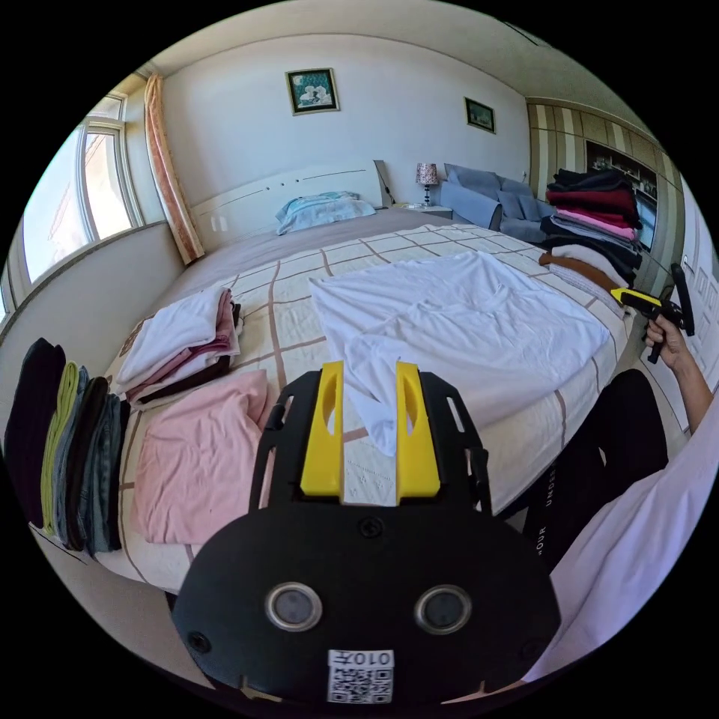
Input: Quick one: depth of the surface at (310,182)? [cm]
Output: around 159.7 centimeters
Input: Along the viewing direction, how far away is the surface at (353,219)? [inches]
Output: around 57.4 inches
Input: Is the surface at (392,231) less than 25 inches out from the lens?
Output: nope
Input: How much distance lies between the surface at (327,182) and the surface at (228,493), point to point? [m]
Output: around 2.515 meters
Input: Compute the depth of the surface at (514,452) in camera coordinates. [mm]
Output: around 226 millimeters
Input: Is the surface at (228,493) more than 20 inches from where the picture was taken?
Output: nope
